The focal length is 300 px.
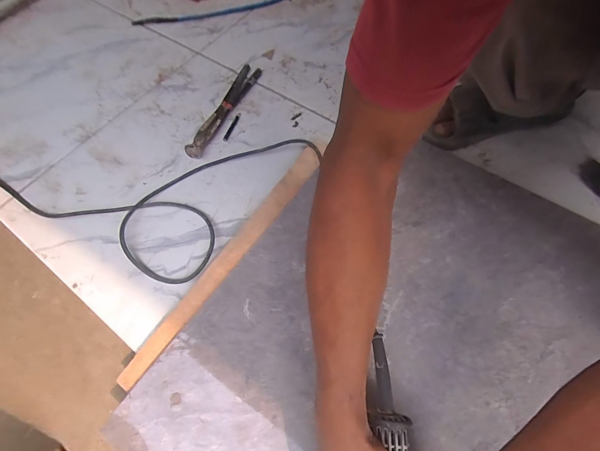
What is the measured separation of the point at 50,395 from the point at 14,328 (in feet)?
0.432

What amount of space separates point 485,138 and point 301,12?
0.535 meters

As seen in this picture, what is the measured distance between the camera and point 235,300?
0.403 m

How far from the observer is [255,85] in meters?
0.613

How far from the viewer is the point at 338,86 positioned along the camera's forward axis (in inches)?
23.69

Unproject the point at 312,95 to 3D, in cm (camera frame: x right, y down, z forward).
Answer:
(2.5, -26.6, 60.8)

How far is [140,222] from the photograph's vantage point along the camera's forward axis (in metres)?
0.491

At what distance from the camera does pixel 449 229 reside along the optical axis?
43.5cm

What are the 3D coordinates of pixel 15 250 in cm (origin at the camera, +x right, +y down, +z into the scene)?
(-47.9, 4.2, 49.9)

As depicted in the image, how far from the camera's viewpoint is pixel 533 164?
50.5 centimetres

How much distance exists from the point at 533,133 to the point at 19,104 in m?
1.009

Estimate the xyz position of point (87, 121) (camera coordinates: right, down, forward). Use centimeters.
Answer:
(-42.5, -20.8, 59.2)

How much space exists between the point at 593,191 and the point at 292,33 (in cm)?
67.3

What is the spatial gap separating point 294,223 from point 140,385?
0.286 metres

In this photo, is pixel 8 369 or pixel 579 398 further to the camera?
pixel 8 369

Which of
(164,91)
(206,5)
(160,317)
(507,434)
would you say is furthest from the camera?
(206,5)

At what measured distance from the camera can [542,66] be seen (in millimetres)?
238

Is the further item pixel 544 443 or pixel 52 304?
pixel 52 304

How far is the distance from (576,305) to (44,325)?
76.9 cm

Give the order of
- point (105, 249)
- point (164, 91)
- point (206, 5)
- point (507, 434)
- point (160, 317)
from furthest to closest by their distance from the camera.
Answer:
point (206, 5) > point (164, 91) > point (105, 249) > point (160, 317) > point (507, 434)

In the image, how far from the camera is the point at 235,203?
0.502 metres

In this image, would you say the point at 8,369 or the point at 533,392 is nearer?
the point at 533,392

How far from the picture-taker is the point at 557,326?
372mm
